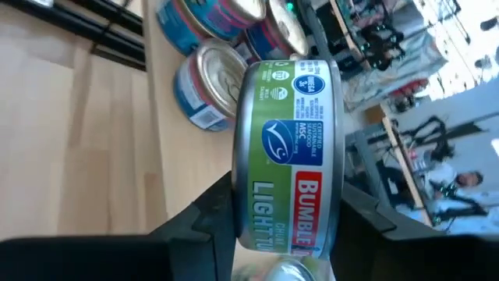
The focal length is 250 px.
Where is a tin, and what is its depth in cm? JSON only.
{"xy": [288, 159], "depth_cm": 7.8}
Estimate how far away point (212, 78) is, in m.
0.23
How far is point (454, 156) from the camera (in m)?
3.16
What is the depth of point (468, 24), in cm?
346.5
